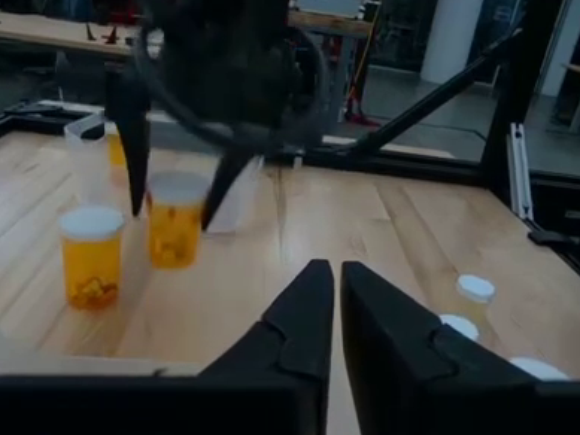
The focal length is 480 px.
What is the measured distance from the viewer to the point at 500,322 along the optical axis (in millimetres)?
436

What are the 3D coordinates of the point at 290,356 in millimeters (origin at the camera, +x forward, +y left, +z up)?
(64, 0, -18)

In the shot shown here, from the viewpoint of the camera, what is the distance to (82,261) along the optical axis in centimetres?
35.3

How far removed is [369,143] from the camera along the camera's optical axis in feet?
2.54

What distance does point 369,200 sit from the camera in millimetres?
662

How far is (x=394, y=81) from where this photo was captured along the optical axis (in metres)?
4.73

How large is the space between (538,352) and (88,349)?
35.7 cm

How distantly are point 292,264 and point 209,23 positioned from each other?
263 millimetres

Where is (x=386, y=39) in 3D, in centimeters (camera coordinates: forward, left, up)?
(477.9, -97.5, 179.1)

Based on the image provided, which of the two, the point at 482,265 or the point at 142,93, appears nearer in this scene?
the point at 142,93

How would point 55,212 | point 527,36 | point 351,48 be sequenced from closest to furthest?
point 55,212 < point 527,36 < point 351,48

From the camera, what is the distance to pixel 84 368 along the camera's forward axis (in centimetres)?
31.7

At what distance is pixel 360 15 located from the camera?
242.0 centimetres

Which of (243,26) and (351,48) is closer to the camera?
(243,26)

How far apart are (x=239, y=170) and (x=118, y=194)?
22.8 cm

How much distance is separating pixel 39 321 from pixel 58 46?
6.809 feet

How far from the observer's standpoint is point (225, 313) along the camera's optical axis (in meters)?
0.40

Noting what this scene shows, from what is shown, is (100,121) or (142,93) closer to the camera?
(142,93)

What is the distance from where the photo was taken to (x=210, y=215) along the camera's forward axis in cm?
36.3

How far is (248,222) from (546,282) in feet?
1.10

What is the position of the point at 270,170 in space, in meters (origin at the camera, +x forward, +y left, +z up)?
(0.712, 0.028, 0.069)

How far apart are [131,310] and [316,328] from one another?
33.8 centimetres

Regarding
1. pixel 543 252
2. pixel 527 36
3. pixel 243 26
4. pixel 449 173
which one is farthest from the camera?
pixel 449 173
